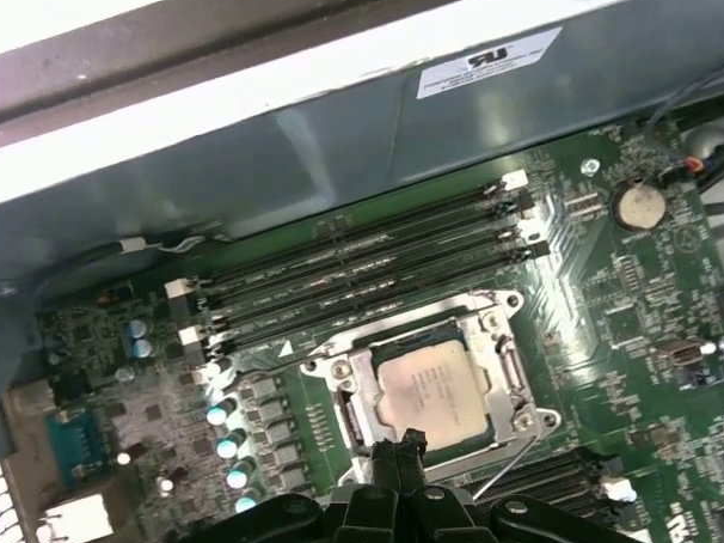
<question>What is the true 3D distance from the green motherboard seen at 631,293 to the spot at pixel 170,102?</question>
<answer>The distance of the green motherboard seen at 631,293 from the spot at pixel 170,102 is about 21.2 cm.</answer>
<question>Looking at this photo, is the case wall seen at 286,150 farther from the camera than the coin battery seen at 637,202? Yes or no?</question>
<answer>No</answer>
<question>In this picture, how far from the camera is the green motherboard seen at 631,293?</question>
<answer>Seen from the camera, the green motherboard seen at 631,293 lies at a depth of 21.2 cm.</answer>
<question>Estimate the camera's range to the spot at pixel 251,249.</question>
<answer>The distance between the camera and the spot at pixel 251,249 comes out to 21.4 cm.</answer>
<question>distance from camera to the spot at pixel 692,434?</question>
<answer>The spot at pixel 692,434 appears at a camera distance of 21.0 cm.</answer>
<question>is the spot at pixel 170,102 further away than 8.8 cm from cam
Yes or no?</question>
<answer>No</answer>
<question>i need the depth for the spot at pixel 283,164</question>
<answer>The image puts the spot at pixel 283,164 at a depth of 13.4 cm.</answer>
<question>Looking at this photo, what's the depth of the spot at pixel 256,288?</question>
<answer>The spot at pixel 256,288 lies at roughly 21.3 cm from the camera.</answer>
